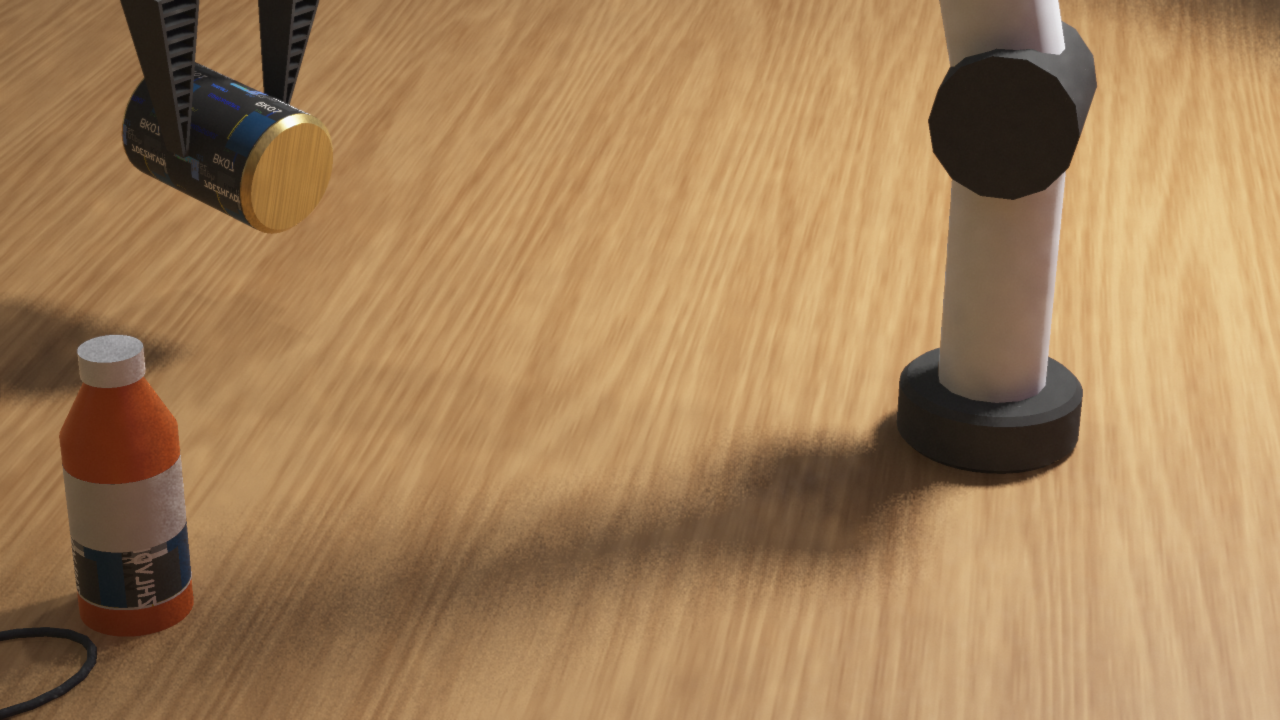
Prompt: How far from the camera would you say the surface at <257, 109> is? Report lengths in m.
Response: roughly 1.32 meters

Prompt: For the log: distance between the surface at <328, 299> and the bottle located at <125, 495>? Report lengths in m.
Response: roughly 0.40 meters

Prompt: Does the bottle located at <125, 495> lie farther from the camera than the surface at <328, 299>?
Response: no

